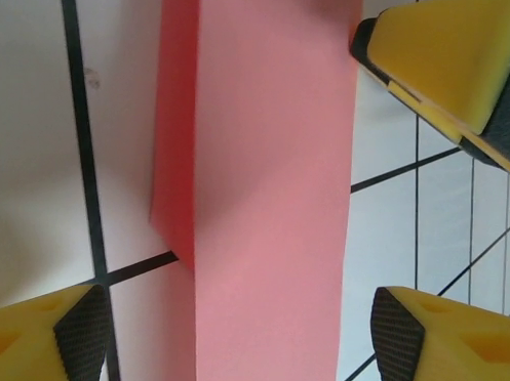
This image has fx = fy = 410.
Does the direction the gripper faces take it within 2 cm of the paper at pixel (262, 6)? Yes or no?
no
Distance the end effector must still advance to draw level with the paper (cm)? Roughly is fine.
8
